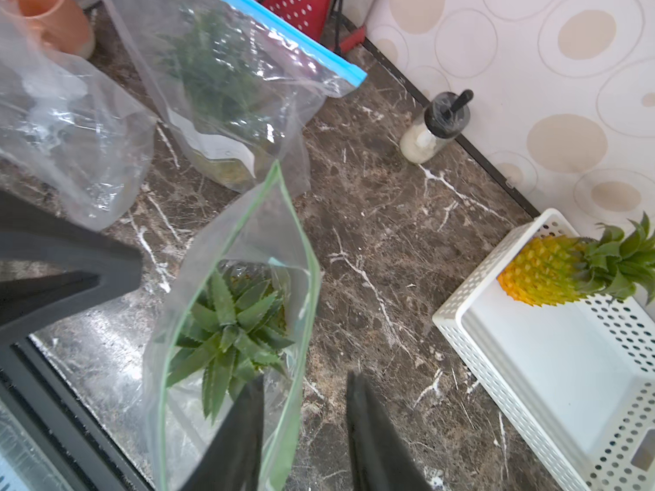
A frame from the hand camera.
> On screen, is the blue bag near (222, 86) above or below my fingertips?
In the image, the blue bag near (222, 86) is above the fingertips.
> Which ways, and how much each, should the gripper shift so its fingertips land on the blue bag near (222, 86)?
0.073 m left, 0.077 m up and 0.211 m forward to reach the blue bag near (222, 86).
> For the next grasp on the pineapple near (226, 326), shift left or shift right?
Left, as far as I can tell.
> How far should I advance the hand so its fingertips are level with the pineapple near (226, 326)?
Around 0.111 m forward.
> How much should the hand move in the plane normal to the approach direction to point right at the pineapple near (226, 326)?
To line the gripper up with the pineapple near (226, 326) in its own frame, it should move 0.063 m left and 0.080 m down.
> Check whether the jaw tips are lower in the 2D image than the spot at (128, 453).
No.
